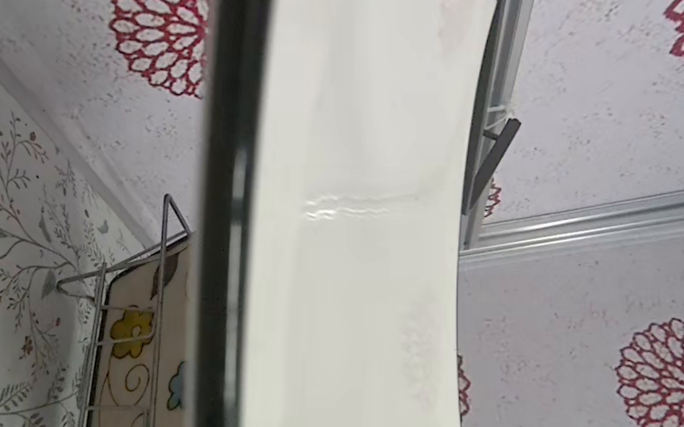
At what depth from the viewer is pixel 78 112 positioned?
22.10 inches

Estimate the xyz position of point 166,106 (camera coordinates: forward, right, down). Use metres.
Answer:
(0.584, -0.184, -0.103)

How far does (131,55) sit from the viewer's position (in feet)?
1.696

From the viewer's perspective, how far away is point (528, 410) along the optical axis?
0.817 m

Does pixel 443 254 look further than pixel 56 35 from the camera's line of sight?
No

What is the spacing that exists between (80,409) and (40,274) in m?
0.113

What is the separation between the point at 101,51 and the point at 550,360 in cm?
67.4

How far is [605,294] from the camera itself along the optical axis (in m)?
0.874

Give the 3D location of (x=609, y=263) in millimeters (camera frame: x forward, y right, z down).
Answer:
(893, 356, 67)

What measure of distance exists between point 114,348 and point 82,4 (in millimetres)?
271

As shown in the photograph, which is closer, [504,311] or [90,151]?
[90,151]

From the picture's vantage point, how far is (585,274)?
888 millimetres

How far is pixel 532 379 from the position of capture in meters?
0.833

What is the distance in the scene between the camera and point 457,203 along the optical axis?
19.7 cm

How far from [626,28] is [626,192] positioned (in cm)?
32.5

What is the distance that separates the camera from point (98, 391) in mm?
450

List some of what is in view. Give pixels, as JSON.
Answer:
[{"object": "flower-painted plate", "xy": [144, 387]}]
